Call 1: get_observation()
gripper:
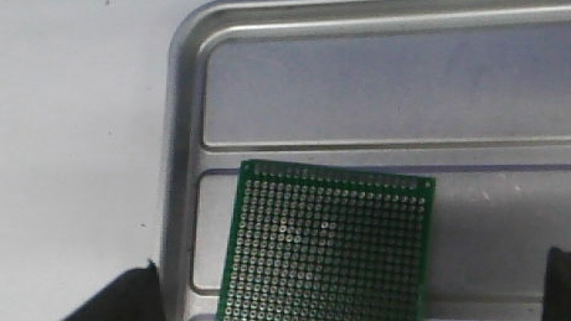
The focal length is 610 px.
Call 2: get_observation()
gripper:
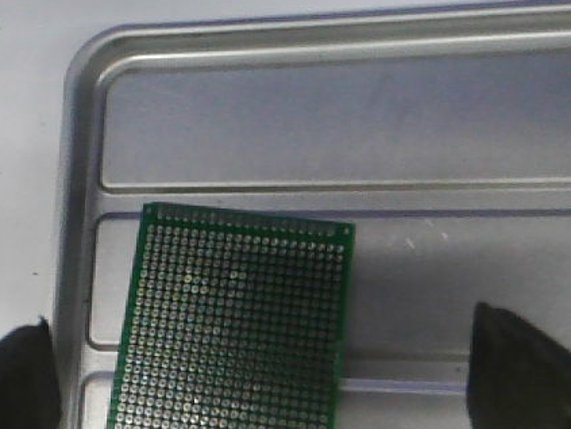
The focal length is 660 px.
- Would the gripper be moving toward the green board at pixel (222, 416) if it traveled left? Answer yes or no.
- Yes
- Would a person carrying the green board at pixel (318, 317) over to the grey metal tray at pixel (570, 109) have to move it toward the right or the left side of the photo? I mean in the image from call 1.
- Right
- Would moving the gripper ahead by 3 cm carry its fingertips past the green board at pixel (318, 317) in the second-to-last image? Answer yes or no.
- No
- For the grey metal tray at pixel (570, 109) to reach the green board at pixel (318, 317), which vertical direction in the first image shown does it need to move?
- Down
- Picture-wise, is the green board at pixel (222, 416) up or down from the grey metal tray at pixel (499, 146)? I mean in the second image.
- Down
